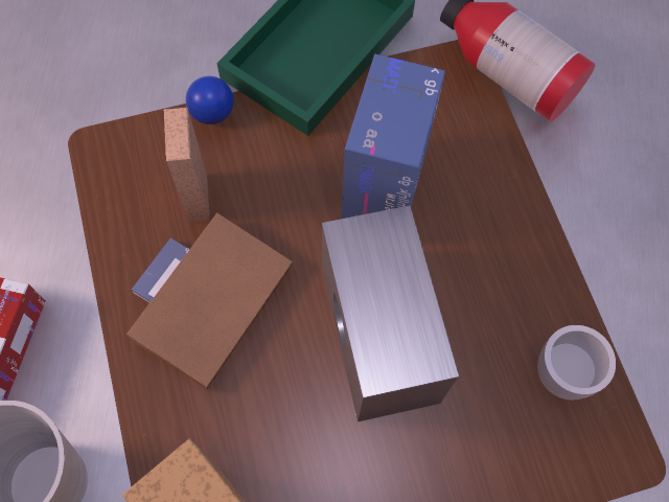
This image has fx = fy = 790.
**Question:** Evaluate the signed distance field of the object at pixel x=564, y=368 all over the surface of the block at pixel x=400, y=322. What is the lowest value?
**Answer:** roughly 7.5 centimeters

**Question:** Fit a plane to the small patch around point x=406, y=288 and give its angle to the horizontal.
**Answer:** roughly 0 degrees

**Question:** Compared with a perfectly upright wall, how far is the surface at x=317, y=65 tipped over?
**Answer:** roughly 90 degrees

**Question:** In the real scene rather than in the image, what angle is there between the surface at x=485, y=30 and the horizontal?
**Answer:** roughly 36 degrees

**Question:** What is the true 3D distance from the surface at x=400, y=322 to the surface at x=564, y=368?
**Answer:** roughly 15.4 centimeters

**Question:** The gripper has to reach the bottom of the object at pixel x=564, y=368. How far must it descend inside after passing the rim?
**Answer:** roughly 2.7 centimeters

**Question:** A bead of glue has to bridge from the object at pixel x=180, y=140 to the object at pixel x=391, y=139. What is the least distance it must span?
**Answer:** roughly 10.6 centimeters

